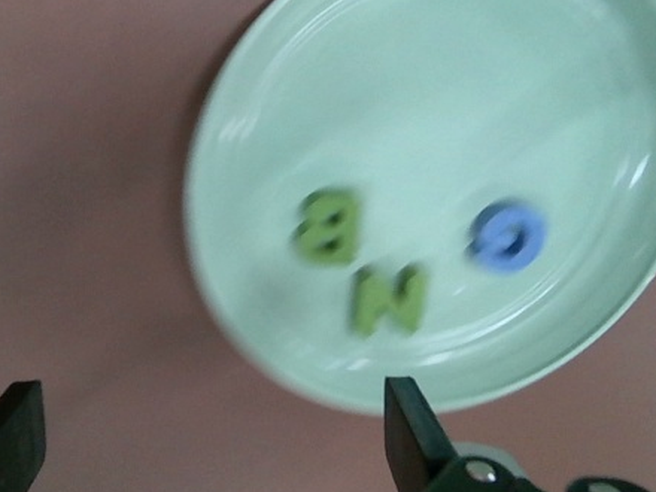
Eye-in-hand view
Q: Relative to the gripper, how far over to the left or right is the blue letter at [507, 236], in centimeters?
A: right by 12.0 cm
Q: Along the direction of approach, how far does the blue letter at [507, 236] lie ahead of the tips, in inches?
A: 3.2 in
